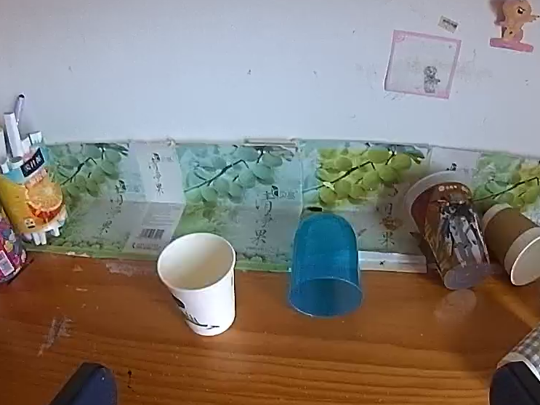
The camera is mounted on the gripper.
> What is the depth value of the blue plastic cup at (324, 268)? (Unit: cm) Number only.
42.8
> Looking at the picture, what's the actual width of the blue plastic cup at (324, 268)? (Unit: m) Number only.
0.066
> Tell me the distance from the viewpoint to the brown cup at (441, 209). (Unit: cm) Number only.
47.3
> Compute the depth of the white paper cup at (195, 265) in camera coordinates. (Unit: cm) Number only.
42.6
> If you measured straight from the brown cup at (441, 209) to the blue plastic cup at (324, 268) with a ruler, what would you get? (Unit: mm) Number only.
152
